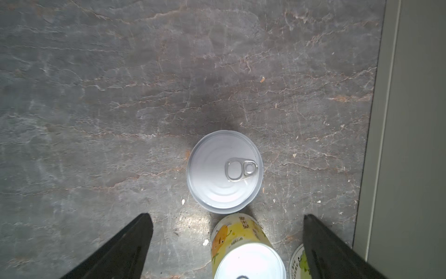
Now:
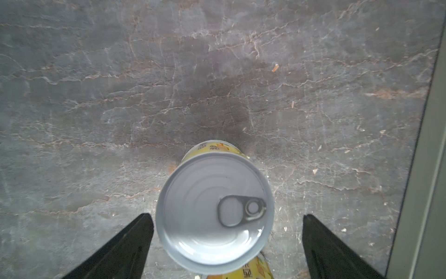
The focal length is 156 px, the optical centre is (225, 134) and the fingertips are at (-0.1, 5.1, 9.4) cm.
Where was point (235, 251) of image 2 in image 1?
[237, 198]
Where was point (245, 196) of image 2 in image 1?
[243, 158]
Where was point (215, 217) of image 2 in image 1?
[224, 173]
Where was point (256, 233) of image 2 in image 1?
[251, 186]
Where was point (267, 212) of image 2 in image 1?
[258, 171]
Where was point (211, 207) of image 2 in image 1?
[221, 167]
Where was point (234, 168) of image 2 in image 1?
[236, 141]
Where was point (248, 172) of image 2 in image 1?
[245, 144]
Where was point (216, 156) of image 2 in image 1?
[224, 133]
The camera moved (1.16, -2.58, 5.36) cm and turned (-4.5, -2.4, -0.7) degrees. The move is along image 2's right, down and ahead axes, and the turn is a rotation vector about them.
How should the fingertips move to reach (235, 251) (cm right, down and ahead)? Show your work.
Match in image 1: (237, 198)
Lens distortion: small
Without the rotation = (237, 198) rotated by (4.5, 2.4, 0.7) degrees = (242, 184)
Parallax in y = 184 - 251 = -67 px
Pixels from centre = 184 - 134 = 50 px
Depth = (focal length * move down - pixels from centre * move ahead) / parallax = (156 * (-2.58) - 50 * 5.36) / (-67) = (-402.48 - 268) / (-67) = -670.48 / (-67) = 10.0 cm
Right of the camera: about 0.6 cm
Down from the camera: about 7.0 cm
From the fingertips = (right, down, depth) - fingertips = (0.6, 7.0, 10.0) - (-0.1, 5.1, 9.4) = (0.7, 1.9, 0.6) cm
Would the fingertips close on that exact spot? no
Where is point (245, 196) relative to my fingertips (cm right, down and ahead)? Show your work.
Match in image 1: (243, 158)
Lens distortion: small
Without the rotation = (243, 158) rotated by (4.5, 2.4, 0.7) degrees = (249, 146)
Parallax in y = 146 - 196 = -50 px
Pixels from centre = 146 - 134 = 12 px
Depth = (focal length * move down - pixels from centre * move ahead) / parallax = (156 * (-2.58) - 12 * 5.36) / (-50) = (-402.48 - 64.32) / (-50) = -466.8 / (-50) = 9.3 cm
Right of the camera: about 1.1 cm
Down from the camera: about 3.4 cm
From the fingertips = (right, down, depth) - fingertips = (1.1, 3.4, 9.3) - (-0.1, 5.1, 9.4) = (1.2, -1.7, -0.1) cm
Would the fingertips close on that exact spot? maybe
